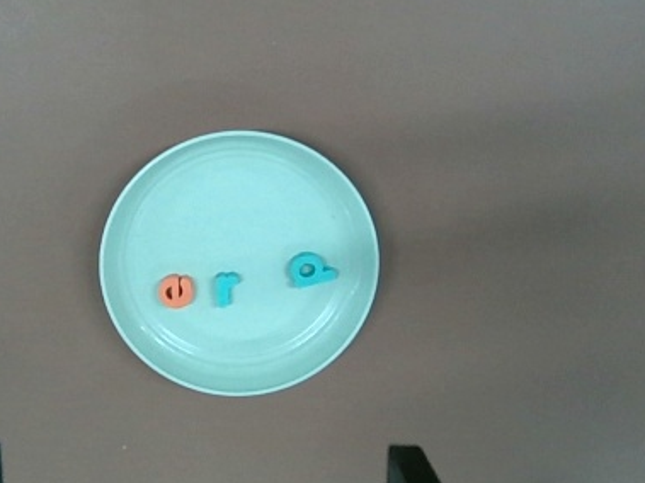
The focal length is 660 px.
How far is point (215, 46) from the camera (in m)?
0.46
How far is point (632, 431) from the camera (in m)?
0.55
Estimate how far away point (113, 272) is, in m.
0.47
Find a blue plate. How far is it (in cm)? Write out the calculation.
Location: (242, 252)
Endpoints: (101, 263), (378, 263)
Size in the image = 378 - 101 = 277 px
True size ≈ 20.0 cm
Depth = focal length × true size / size in the image = 660 × 20.0 / 277 = 47.7 cm
